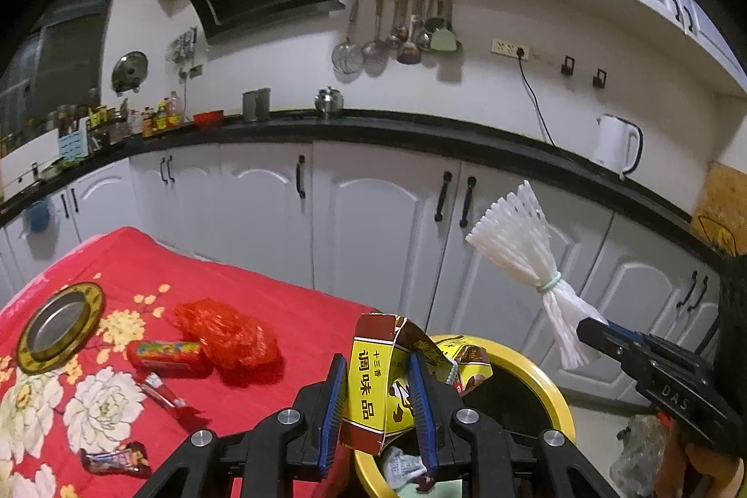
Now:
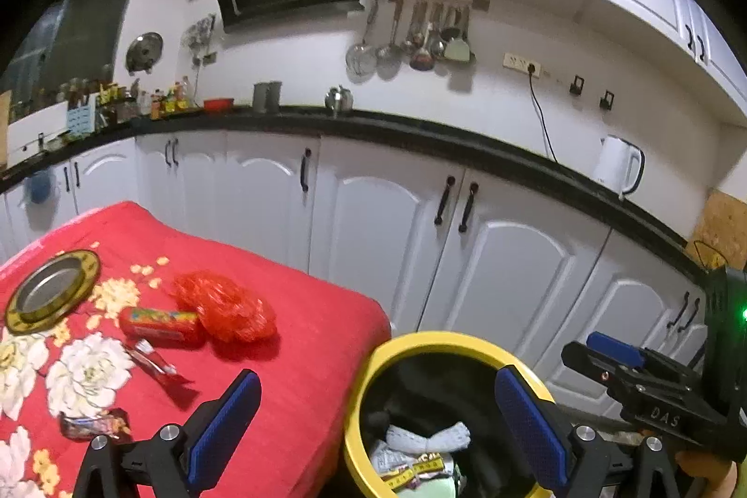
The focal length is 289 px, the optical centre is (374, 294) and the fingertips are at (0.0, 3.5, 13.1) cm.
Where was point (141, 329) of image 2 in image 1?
[148, 362]
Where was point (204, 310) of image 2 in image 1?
[206, 341]
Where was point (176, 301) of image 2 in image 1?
[180, 330]
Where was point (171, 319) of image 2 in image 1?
[176, 351]
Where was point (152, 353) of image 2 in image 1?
[161, 387]
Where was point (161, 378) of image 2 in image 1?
[172, 411]
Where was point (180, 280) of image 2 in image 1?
[182, 312]
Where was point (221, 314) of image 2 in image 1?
[222, 345]
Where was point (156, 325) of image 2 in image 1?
[162, 357]
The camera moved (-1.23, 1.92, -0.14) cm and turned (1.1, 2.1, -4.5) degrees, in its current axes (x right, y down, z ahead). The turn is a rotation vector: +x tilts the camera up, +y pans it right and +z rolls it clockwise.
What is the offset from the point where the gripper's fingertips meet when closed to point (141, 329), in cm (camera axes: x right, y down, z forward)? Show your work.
Same point in image 1: (148, 362)
Lens distortion: too large to triangulate
Estimated depth ≈ 20.0 cm
Right of the camera ≈ -21.5 cm
Down from the camera ≈ 3.2 cm
From the fingertips = (right, down, depth) − fingertips = (-21.5, 3.2, 20.0) − (0.0, 3.5, 13.1) = (-21.5, -0.3, 6.9) cm
Between the fingers? no
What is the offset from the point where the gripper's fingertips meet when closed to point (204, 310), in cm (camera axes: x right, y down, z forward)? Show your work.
Same point in image 1: (206, 341)
Lens distortion: too large to triangulate
Estimated depth ≈ 20.1 cm
Right of the camera ≈ -13.5 cm
Down from the camera ≈ 1.2 cm
From the fingertips = (right, down, depth) − fingertips = (-13.5, 1.2, 20.1) − (0.0, 3.5, 13.1) = (-13.5, -2.3, 7.0) cm
Between the fingers? no
